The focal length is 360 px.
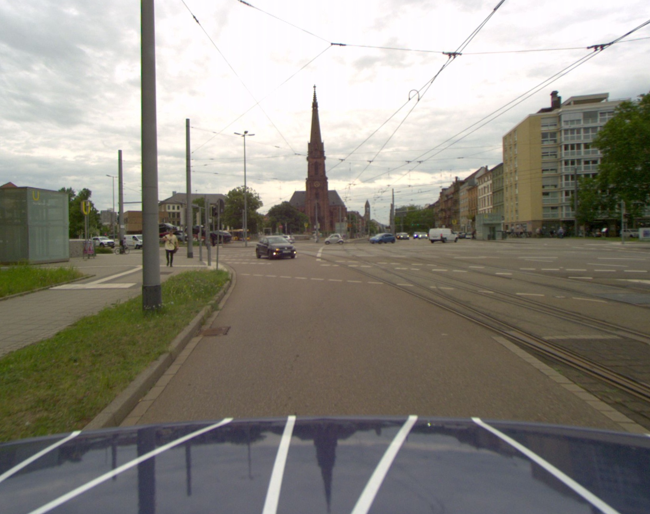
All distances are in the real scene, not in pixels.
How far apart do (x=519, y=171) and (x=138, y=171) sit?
82.7m

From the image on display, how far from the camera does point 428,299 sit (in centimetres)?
834

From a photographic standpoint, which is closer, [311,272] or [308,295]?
[308,295]

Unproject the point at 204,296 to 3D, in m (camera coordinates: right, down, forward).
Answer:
(-3.00, 0.95, 8.59)

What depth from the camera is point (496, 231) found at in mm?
58968

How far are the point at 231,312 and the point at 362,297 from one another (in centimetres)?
315

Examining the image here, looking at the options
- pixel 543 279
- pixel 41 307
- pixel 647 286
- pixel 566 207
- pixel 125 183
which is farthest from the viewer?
pixel 566 207

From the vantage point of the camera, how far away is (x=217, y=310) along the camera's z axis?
783cm

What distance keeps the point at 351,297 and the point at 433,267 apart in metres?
7.75

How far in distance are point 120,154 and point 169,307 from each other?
3484cm

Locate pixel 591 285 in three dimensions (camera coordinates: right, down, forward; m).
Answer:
(7.05, 0.73, 10.43)

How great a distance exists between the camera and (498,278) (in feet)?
39.7

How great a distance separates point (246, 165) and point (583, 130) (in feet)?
196

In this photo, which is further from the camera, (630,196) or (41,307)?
(630,196)

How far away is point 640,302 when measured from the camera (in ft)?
26.7

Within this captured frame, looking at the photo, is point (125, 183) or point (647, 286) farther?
point (125, 183)

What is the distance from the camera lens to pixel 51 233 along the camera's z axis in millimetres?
19045

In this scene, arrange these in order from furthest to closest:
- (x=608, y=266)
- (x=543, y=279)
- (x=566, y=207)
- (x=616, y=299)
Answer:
(x=566, y=207)
(x=608, y=266)
(x=543, y=279)
(x=616, y=299)

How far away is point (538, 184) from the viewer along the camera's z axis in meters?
69.1

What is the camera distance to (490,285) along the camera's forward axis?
1054 cm

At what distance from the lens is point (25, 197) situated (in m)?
17.4

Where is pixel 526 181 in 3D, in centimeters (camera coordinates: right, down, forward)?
(3800, -1470, 7236)

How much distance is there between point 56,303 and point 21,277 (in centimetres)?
352
